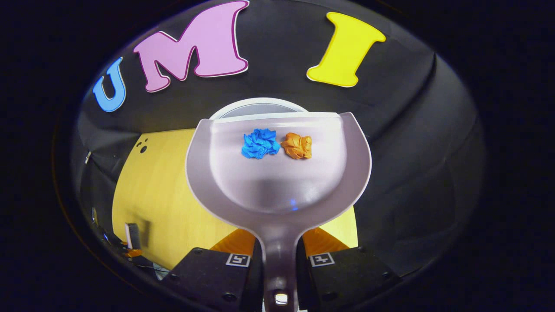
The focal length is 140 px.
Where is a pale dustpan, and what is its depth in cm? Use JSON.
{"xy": [277, 186], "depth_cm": 15.6}
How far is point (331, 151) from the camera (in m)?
0.165
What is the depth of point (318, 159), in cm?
16.3
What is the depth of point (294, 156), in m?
0.161
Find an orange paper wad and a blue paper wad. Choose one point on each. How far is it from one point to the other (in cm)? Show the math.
Orange paper wad: pixel (297, 146), depth: about 15.6 cm
Blue paper wad: pixel (260, 144), depth: about 16.2 cm
Offset in the image plane: about 4.4 cm
Depth offset = 16.2 - 15.6 = 0.6 cm
Distance = sqrt(offset in the image plane^2 + depth offset^2) = sqrt(4.4^2 + 0.6^2) = 4.4 cm
